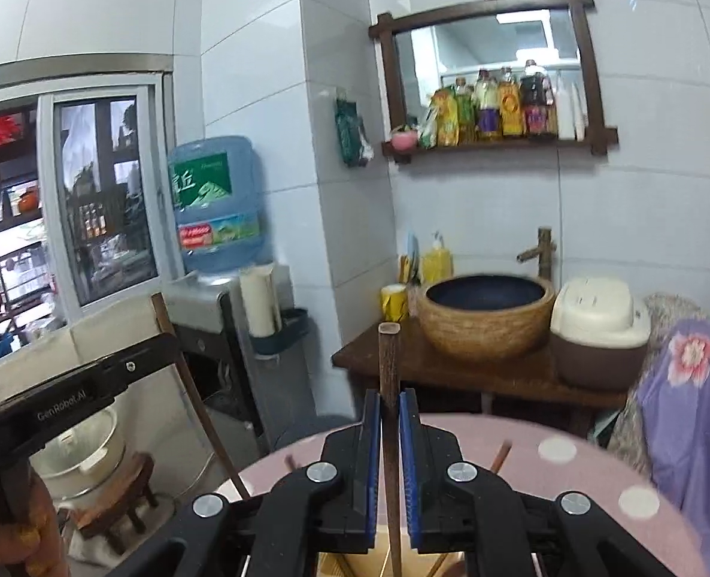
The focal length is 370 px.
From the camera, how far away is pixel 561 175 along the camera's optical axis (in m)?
0.97

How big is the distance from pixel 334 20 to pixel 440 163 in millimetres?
617

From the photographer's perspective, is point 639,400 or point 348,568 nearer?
point 348,568

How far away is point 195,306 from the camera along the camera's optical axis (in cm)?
96.7

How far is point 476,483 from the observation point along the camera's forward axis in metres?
0.07

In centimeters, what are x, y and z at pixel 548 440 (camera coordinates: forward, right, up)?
(55.7, 34.6, -27.3)

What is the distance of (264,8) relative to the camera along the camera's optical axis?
891 millimetres

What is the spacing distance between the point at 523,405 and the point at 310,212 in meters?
0.79

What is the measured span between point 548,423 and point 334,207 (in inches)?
33.08

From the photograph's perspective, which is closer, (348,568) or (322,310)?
(348,568)

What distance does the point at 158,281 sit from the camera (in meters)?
1.12

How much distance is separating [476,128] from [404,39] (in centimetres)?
46.7

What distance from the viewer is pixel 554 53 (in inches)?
33.80

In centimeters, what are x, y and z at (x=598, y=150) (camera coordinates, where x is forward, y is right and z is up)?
(85.2, 70.1, 41.8)

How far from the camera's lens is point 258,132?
103.9 centimetres

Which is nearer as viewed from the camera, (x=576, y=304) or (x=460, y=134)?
(x=576, y=304)

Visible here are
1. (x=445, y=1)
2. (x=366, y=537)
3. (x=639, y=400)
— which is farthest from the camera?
(x=445, y=1)

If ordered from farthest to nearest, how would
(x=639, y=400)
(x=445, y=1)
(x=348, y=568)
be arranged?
(x=445, y=1), (x=639, y=400), (x=348, y=568)

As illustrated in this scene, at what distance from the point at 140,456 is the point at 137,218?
79.5 centimetres

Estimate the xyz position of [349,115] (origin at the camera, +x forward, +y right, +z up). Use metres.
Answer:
(1.027, -0.026, 0.520)

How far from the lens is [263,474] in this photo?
23.59 inches

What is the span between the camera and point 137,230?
1.09m

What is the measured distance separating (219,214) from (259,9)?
69.1 cm
